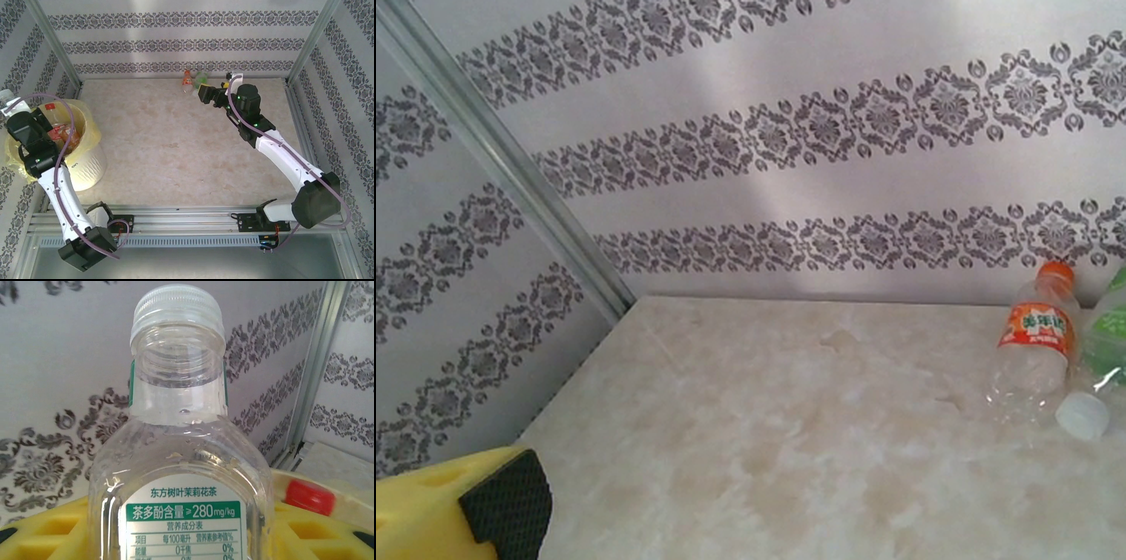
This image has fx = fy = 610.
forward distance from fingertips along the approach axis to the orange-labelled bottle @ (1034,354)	0.299 m
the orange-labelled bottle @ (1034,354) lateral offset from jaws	right by 0.145 m
